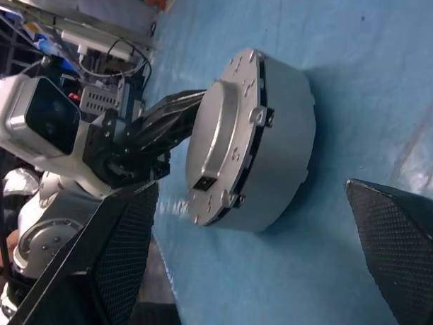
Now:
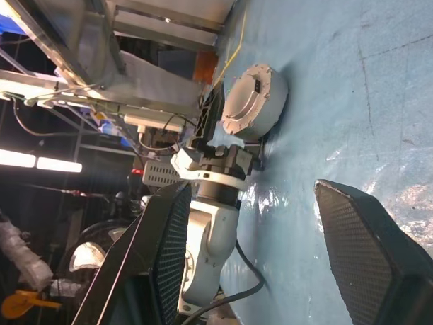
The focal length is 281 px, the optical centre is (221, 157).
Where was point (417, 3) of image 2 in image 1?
out of view
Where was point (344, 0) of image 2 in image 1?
out of view
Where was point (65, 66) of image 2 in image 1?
out of view
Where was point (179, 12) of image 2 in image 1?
out of view
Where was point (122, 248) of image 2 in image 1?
on the gripper
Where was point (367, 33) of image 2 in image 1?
out of view
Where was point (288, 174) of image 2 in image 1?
hidden
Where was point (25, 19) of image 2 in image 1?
out of view
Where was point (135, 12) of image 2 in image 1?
out of view
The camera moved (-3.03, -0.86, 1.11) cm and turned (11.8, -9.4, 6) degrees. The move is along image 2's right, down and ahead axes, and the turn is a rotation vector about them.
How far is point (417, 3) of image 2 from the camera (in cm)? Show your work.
In image 1: out of view, so can't triangulate
Depth ≈ 17.7 cm
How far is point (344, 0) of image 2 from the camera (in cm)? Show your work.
In image 1: out of view, so can't triangulate
Depth ≈ 26.1 cm
